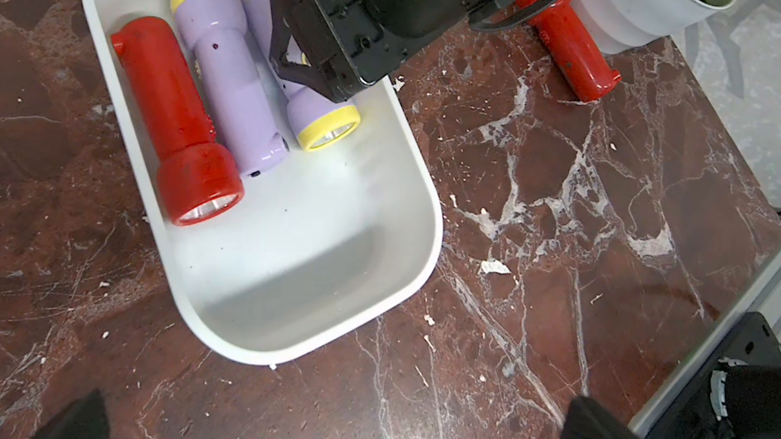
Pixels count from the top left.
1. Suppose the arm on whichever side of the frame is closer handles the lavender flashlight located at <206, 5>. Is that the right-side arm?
no
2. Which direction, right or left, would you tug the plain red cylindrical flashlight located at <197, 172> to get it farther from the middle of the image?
left
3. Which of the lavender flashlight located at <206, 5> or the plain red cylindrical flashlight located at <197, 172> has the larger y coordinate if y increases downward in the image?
the plain red cylindrical flashlight
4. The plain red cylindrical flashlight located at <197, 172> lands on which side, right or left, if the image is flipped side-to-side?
right
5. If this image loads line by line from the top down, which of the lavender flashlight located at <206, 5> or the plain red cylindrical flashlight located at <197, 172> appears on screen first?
the lavender flashlight
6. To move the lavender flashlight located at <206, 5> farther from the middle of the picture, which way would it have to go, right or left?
left
